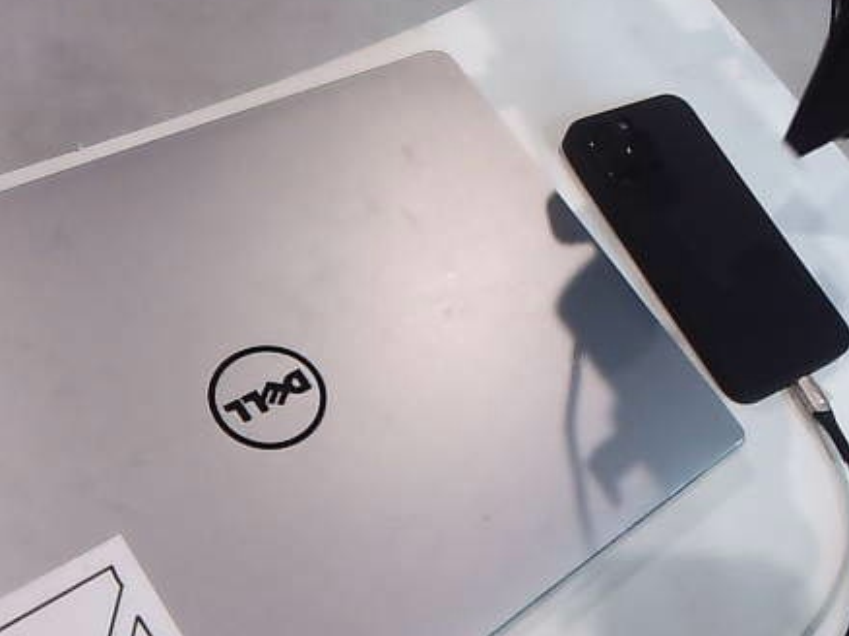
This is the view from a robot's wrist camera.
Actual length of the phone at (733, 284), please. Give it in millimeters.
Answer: Approx. 162 millimeters.
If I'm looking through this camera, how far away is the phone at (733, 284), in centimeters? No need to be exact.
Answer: Approx. 41 centimeters.
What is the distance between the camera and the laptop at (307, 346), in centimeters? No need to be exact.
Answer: Approx. 33 centimeters.
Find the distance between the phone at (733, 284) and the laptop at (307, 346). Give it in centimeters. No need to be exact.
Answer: Approx. 20 centimeters.
